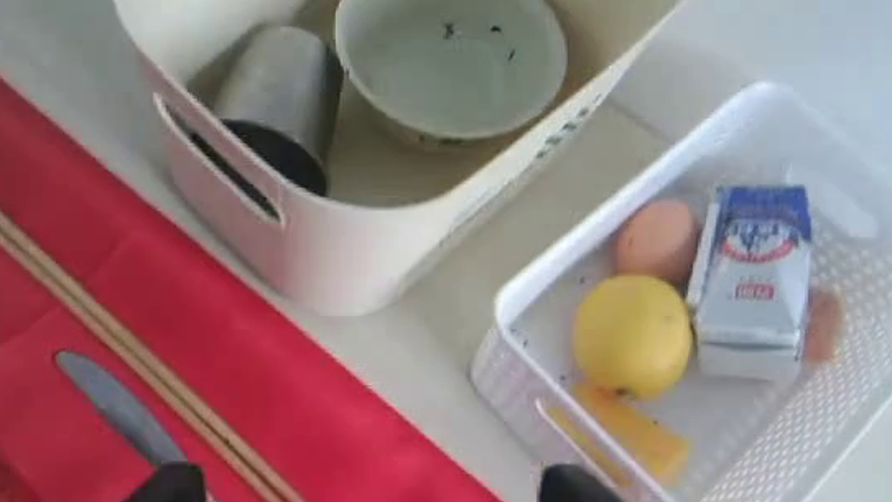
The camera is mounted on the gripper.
Side to side, the width of the lemon is about six centimetres.
The camera is separated from the knife by thirty-nine centimetres.
